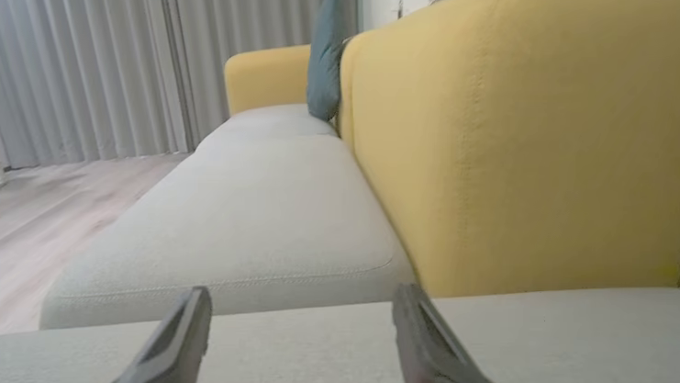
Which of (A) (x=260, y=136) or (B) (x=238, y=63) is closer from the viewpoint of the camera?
(A) (x=260, y=136)

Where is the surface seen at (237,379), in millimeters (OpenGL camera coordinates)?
(-78, -144, -324)

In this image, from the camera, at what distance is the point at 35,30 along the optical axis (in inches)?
133.86

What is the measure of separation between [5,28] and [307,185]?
3667mm

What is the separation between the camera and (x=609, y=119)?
519 millimetres

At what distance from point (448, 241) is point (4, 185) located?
3542 millimetres

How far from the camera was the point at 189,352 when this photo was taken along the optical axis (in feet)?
0.273

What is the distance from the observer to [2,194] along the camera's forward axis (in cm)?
276.3

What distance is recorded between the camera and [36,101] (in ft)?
11.545

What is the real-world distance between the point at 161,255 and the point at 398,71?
496 mm

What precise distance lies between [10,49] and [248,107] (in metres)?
2.106

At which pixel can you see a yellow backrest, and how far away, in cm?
(525, 127), 51.8 cm

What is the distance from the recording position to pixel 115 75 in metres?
3.546

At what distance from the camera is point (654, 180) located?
541 millimetres

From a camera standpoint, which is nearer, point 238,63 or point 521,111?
point 521,111

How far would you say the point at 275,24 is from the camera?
3596mm

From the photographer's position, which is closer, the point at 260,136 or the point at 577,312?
the point at 577,312

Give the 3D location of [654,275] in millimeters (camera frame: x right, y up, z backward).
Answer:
(388, -106, -579)
